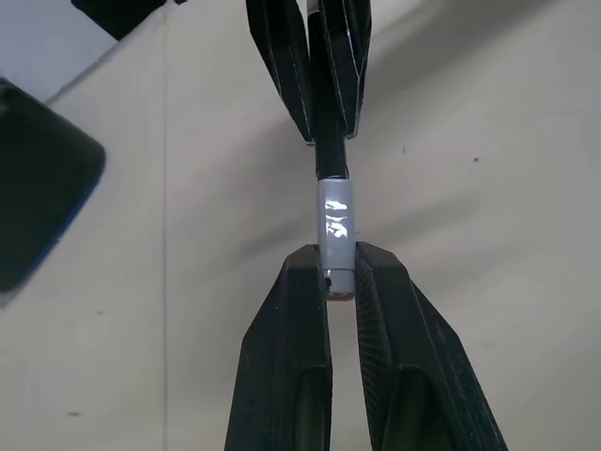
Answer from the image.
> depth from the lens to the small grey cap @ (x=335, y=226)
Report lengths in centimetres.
Looks like 9.6cm.
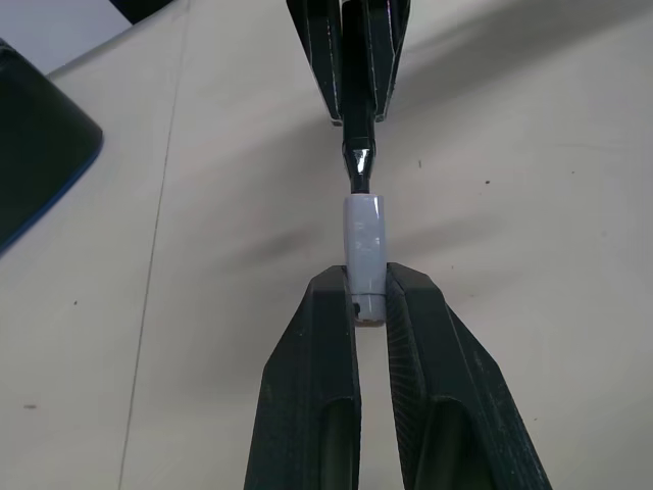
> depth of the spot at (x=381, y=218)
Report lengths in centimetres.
Looks like 9.8cm.
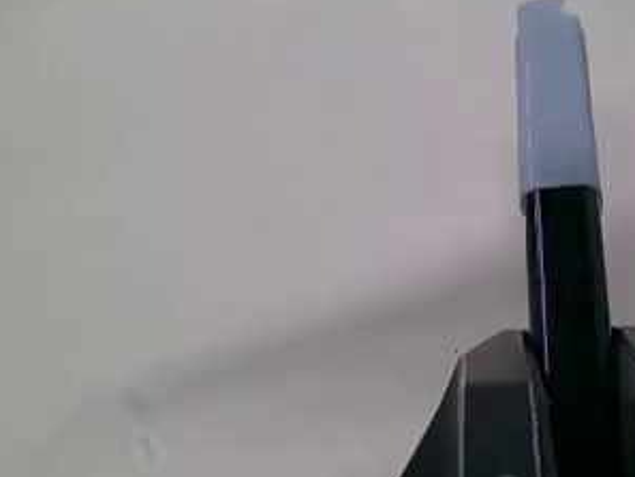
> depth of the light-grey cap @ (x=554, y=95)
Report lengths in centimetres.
Looks like 10.3cm.
